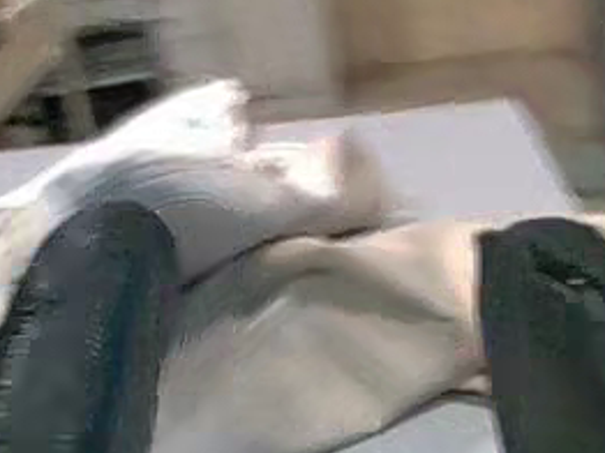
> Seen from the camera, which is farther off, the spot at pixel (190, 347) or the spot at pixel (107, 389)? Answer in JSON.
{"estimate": "spot at pixel (190, 347)"}
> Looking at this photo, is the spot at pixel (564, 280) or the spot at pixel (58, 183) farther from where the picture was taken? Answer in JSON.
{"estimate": "spot at pixel (58, 183)"}
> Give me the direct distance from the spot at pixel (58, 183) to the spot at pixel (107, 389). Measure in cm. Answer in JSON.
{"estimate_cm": 33.3}
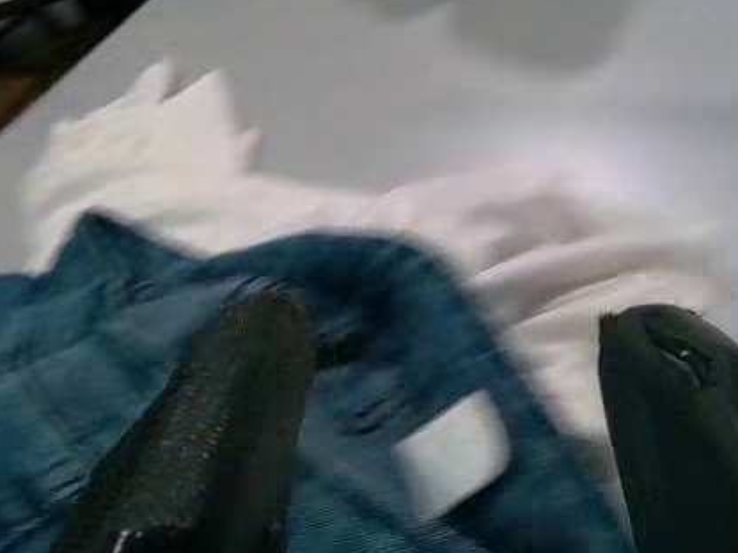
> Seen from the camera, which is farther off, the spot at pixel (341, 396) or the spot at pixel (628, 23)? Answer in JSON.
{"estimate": "spot at pixel (628, 23)"}
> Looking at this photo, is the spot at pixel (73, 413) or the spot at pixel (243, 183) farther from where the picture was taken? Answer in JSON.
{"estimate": "spot at pixel (243, 183)"}
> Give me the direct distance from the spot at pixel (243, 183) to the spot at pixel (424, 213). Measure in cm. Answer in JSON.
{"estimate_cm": 12.2}
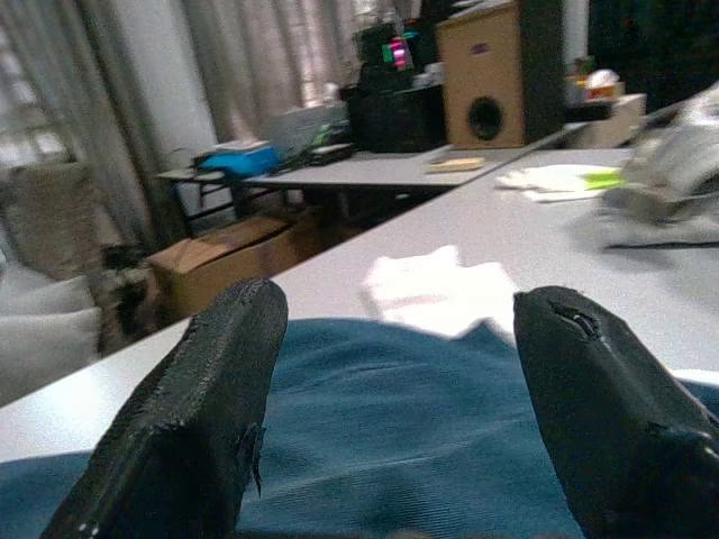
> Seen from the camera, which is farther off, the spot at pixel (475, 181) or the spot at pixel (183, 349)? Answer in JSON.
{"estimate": "spot at pixel (475, 181)"}
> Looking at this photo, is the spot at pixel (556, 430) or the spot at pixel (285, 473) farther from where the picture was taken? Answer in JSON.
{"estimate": "spot at pixel (285, 473)"}
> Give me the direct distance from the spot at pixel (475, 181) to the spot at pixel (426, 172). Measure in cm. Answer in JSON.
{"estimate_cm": 17.1}
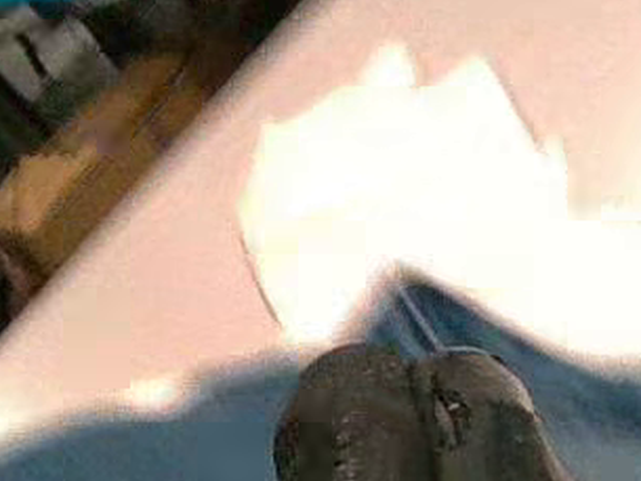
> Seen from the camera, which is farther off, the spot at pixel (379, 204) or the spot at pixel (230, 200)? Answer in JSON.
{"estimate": "spot at pixel (230, 200)"}
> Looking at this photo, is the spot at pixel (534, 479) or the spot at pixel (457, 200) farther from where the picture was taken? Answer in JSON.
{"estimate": "spot at pixel (457, 200)"}
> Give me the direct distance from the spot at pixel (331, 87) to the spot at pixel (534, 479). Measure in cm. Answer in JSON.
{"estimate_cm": 52.5}
